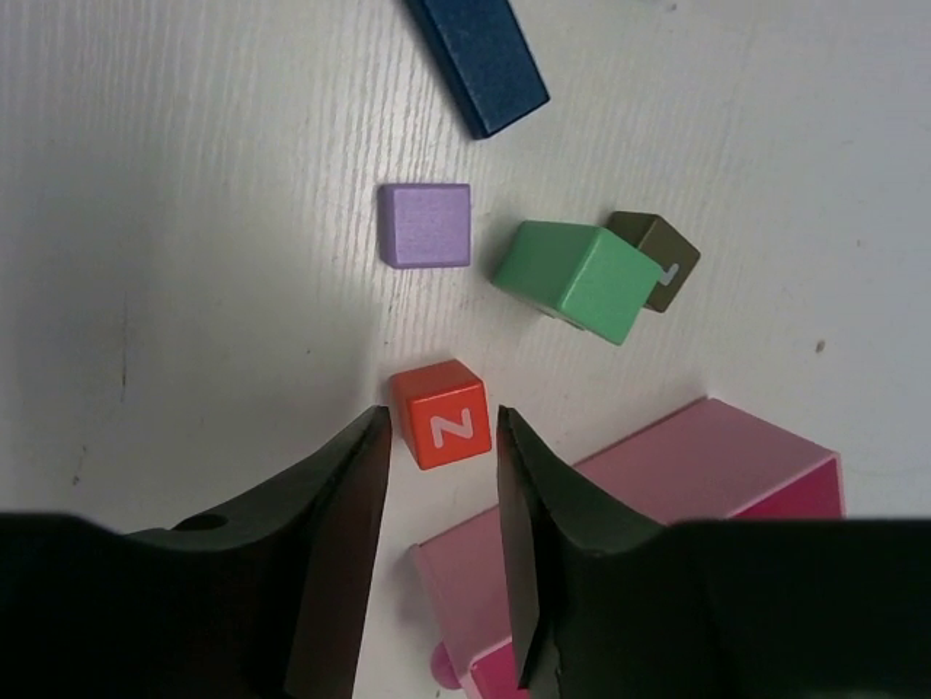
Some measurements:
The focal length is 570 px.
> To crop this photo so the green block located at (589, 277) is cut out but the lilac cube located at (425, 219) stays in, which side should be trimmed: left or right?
right
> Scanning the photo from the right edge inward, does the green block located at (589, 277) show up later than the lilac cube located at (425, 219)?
no
